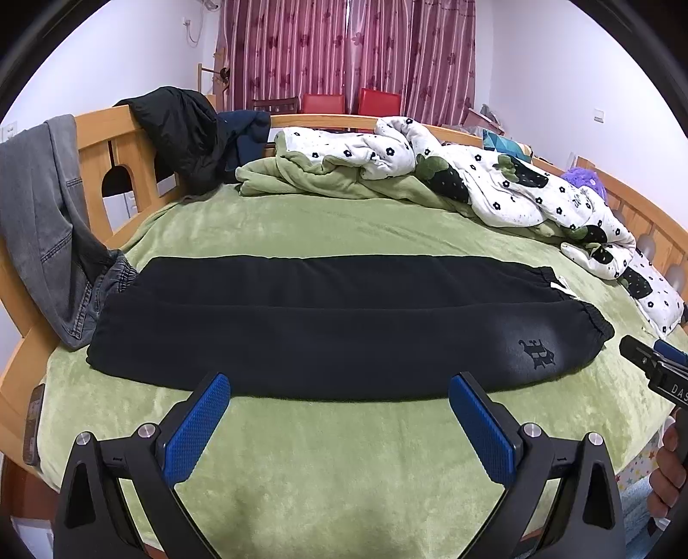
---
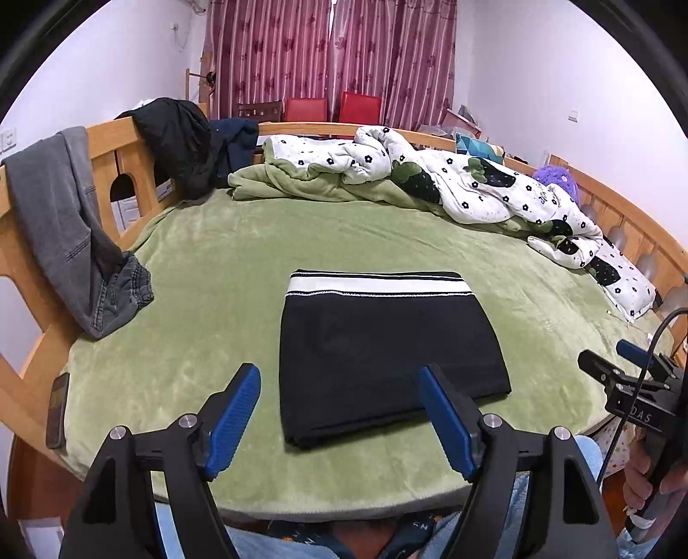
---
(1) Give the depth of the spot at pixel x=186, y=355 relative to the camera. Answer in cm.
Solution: 35.9
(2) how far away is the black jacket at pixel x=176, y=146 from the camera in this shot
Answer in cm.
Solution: 62.9
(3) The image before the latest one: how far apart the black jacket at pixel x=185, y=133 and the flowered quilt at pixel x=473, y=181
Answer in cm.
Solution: 91.7
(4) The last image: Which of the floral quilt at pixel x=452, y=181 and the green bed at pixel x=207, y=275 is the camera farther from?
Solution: floral quilt
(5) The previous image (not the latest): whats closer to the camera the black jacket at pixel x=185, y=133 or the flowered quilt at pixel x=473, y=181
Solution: black jacket
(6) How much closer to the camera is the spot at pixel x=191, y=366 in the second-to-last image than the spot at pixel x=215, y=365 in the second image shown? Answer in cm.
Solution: 6.9
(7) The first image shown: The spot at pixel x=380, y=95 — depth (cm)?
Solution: 170.5
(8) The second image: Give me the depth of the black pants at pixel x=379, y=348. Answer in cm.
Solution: 36.1
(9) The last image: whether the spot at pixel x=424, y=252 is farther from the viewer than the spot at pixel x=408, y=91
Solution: Nope.
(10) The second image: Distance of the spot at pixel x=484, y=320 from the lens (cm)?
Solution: 41.0
